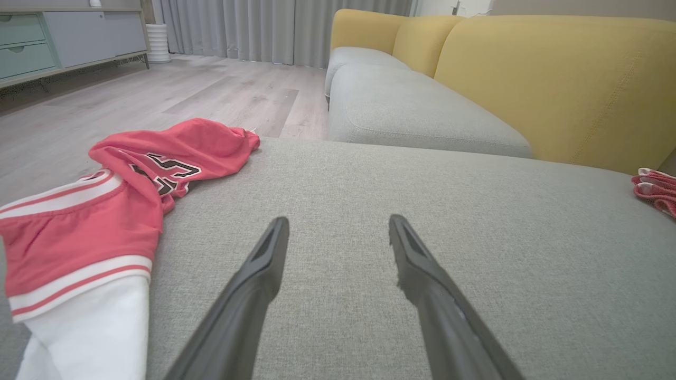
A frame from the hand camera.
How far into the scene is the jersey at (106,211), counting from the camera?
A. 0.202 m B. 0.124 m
A
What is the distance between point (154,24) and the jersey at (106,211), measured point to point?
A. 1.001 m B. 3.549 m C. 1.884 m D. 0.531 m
B
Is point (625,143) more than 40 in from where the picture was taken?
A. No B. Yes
A
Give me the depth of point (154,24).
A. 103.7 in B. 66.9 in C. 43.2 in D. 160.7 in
A
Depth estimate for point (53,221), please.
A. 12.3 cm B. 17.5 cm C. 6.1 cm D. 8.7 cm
B
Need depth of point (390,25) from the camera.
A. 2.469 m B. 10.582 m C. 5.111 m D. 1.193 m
A
